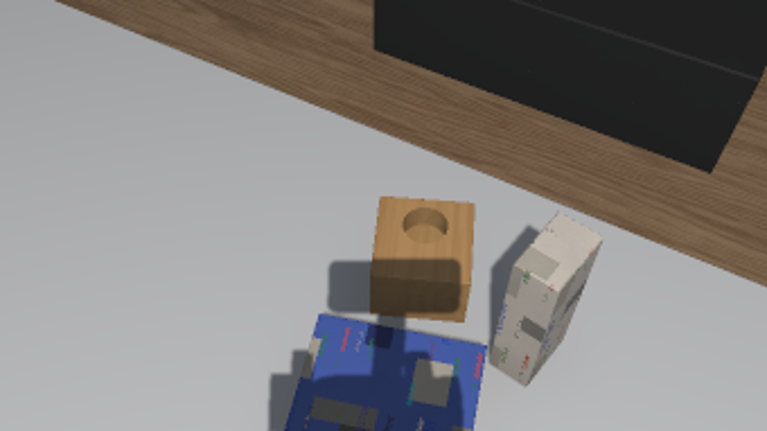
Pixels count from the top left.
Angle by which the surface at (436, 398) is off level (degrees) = 0
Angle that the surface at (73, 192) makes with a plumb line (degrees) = 90
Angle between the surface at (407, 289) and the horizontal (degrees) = 89
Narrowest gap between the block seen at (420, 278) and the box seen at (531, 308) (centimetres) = 2.9
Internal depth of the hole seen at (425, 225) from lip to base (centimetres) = 1.9
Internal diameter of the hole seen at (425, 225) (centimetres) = 2.9
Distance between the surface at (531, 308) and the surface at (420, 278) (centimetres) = 8.2
